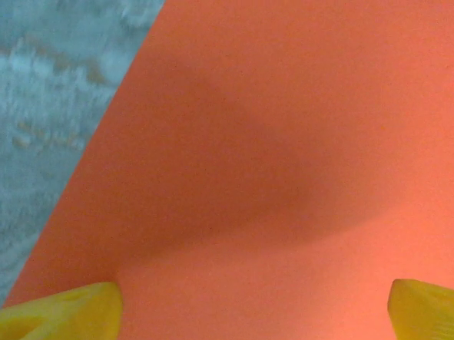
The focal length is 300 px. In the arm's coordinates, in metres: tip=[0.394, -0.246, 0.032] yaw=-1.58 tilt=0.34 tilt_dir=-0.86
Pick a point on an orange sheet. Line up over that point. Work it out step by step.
Orange sheet: at (292, 153)
Spot straight below the gripper: (243, 275)
Offset right in the picture: about 0.016 m
Offset up in the picture: about 0.042 m
Picture right, in the arm's axes = (cos(yaw), sin(yaw)) = (cos(-1.58), sin(-1.58)) = (-0.009, -1.000)
Picture up, in the arm's axes = (-sin(yaw), cos(yaw)) = (1.000, -0.009)
Move = offset right * picture right + offset up * picture up = 0.016 * (-0.009, -1.000) + 0.042 * (1.000, -0.009) = (0.042, -0.016) m
New position = tip + move = (0.394, -0.246) + (0.042, -0.016) = (0.436, -0.262) m
Length of the move = sqrt(0.042^2 + (-0.016)^2) = 0.045 m
Lined up to begin with (within 0.02 m)? 0.045 >= 0.02, so no
